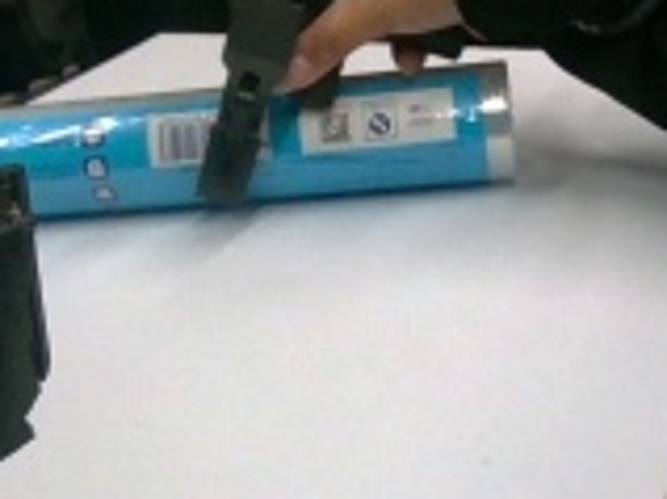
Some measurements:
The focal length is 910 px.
<question>Depth check: which is nearer the camera, the tube seen at (396, 136) or the spot at (287, 383)?</question>
<answer>the spot at (287, 383)</answer>
<question>need distance the spot at (354, 224) to the tube seen at (396, 136)
Report lengths in centimeters.</question>
<answer>4.7 centimetres</answer>
<question>What's the depth to the spot at (245, 10) (centimeters)?</question>
<answer>39.8 centimetres</answer>
